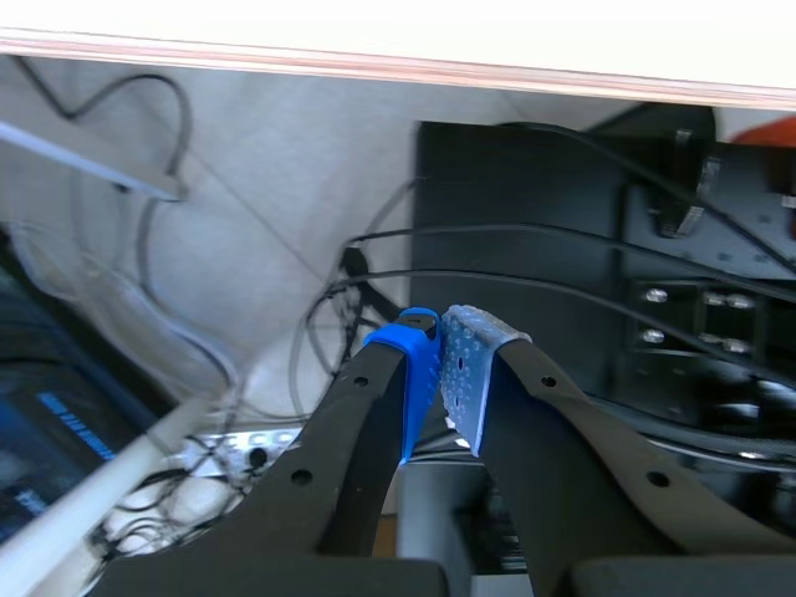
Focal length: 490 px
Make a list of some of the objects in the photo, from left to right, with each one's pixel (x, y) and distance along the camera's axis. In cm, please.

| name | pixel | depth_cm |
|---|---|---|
| grey metal bar | [25, 123] | 43.2 |
| white pipe | [34, 551] | 37.8 |
| white power strip | [240, 452] | 83.1 |

